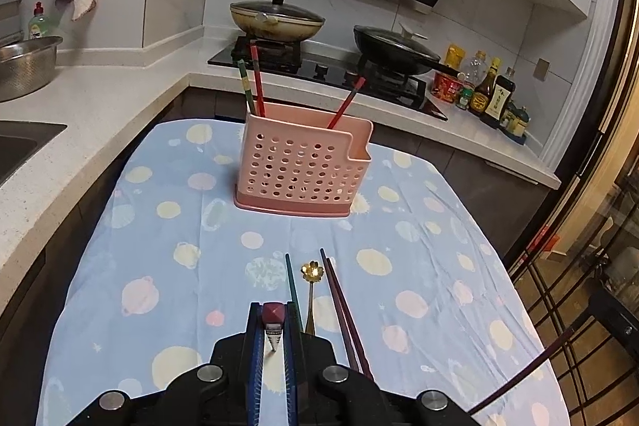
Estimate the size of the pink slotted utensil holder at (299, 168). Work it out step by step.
Real size ≈ 15.9 cm
Edges: (297, 215), (312, 109)
Size in pixels = √((312 - 297)² + (215 - 109)²) = 107 px
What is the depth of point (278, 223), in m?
0.458
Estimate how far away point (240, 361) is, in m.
0.086
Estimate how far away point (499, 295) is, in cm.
43.2
